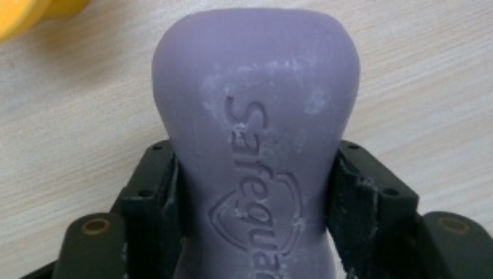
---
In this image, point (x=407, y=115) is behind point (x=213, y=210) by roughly 3.8 inches.
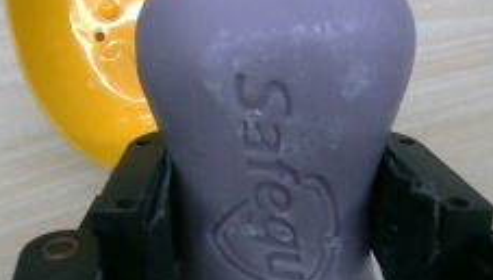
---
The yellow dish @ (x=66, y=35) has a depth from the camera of 6.7 inches.
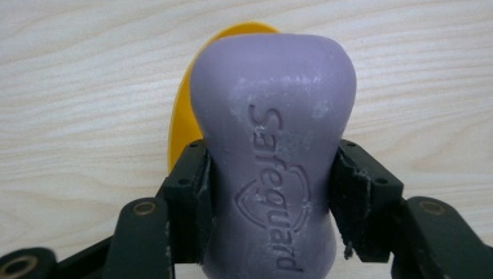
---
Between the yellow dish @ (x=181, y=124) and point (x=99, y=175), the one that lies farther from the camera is point (x=99, y=175).
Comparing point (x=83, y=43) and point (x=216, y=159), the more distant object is point (x=83, y=43).
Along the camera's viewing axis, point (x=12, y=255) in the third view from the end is 6.2 inches out.
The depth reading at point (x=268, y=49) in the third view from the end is 2.8 inches.
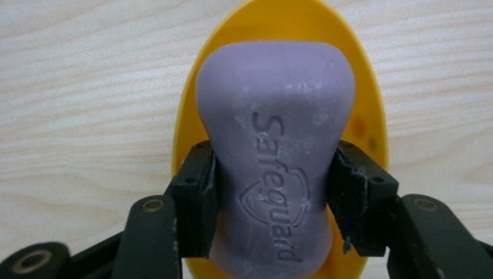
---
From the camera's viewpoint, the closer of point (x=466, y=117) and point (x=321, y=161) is point (x=321, y=161).
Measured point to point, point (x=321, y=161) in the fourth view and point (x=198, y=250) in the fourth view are 1.8 inches apart.
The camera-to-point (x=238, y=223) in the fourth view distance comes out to 3.3 inches.
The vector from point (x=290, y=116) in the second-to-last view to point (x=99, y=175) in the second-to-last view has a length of 6.3 inches.
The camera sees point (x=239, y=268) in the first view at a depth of 3.3 inches.
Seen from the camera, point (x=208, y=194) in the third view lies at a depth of 3.2 inches.
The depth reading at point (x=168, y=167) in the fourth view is 6.0 inches.
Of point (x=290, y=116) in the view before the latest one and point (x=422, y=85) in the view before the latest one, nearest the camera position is point (x=290, y=116) in the view before the latest one.
